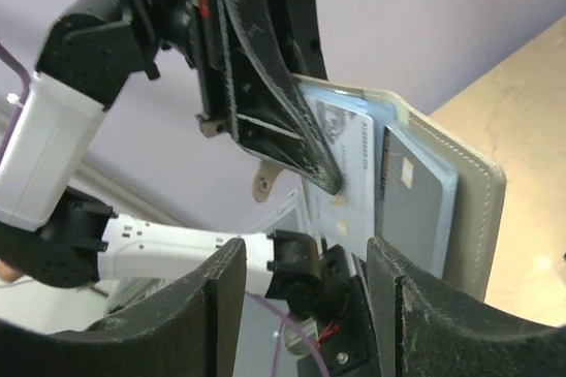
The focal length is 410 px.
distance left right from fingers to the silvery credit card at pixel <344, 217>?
right: 2.2 centimetres

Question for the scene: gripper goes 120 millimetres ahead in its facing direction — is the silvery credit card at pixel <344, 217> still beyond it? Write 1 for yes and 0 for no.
0

